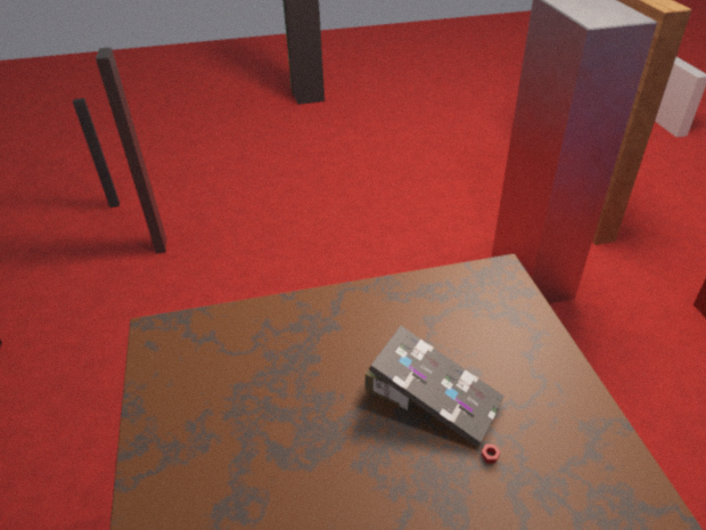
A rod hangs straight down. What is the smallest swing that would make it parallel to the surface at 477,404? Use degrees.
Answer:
71°
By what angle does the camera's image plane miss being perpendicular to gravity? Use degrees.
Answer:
49°
